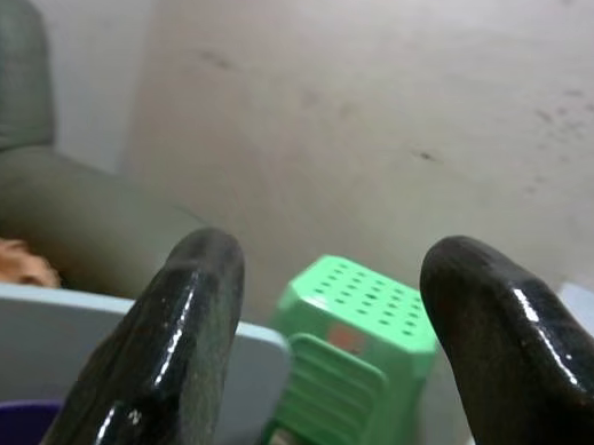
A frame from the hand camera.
Along the viewing direction, how far away is the green plastic stool at 361,332 in m?
=> 0.733 m
How far is the surface at 196,343 from where the picture was taken in m?
=> 0.064 m
What depth would a depth sensor at the camera report for the surface at 540,214 in m?
=> 0.876 m
Pick the farther one: the surface at 127,246 or the surface at 434,66.
=> the surface at 434,66
